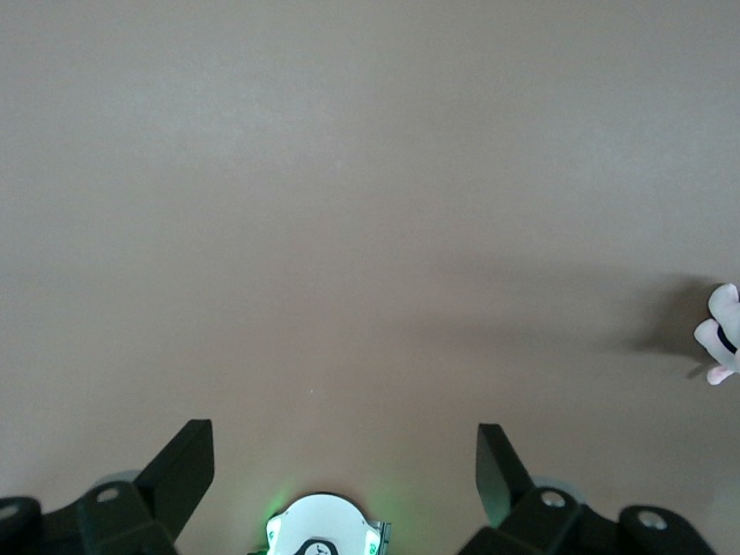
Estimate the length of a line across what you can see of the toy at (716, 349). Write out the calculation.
Real size ≈ 13.5 cm
Edges: (716, 288), (716, 384)
Apparent size = 384 - 288 = 96 px
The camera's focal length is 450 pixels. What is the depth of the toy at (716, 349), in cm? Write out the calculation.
Depth = focal length · real size / apparent size = 450 · 13.5 / 96 = 63.3 cm
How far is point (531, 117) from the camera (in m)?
0.573
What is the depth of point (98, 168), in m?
0.601
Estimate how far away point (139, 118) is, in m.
0.586
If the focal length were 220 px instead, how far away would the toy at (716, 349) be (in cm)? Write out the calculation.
Depth = focal length · real size / apparent size = 220 · 13.5 / 96 = 30.9 cm
